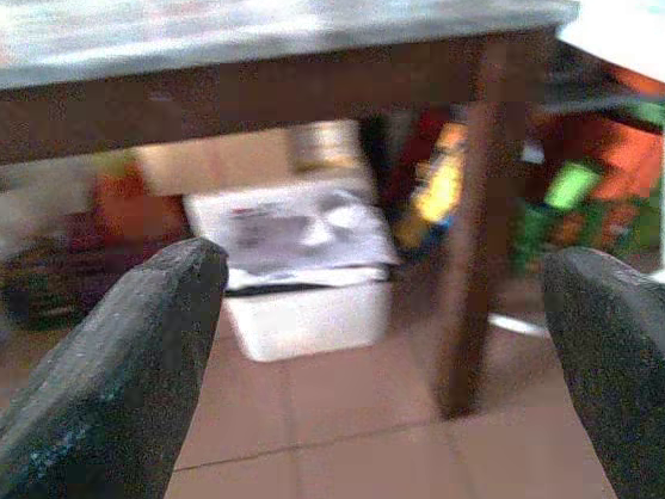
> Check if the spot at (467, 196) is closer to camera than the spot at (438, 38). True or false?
false
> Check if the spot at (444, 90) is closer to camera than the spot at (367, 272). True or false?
true
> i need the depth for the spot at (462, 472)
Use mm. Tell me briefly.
Maybe 824 mm.
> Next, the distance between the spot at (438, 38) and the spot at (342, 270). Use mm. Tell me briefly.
The distance is about 483 mm.
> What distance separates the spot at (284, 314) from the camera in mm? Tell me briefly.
I'd say 913 mm.
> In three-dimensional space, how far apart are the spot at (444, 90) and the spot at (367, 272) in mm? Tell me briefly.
roughly 436 mm
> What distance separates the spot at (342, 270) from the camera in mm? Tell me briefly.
Maybe 853 mm.
